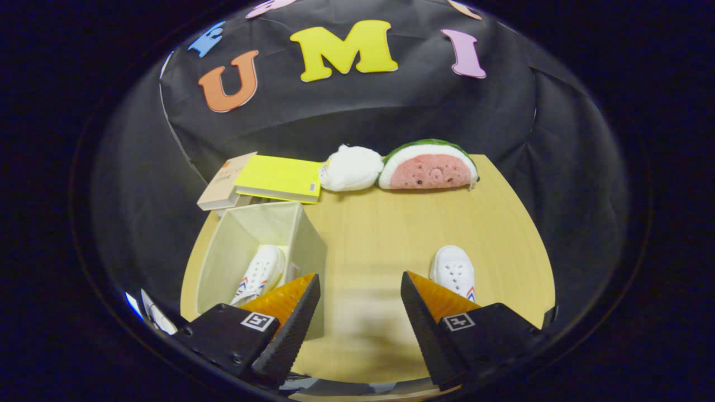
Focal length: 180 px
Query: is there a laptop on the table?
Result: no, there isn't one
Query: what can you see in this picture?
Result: there's a table with books, a bin, white sneakers, a watermelon plush, a white bundle and gripper jaws, plus colorful letters on a black cloth behind.
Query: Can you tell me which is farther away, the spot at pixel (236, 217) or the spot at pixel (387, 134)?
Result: spot at pixel (387, 134)
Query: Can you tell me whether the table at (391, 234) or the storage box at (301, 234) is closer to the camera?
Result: storage box
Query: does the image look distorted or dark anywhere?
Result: yes, fisheye distortion with dark edges
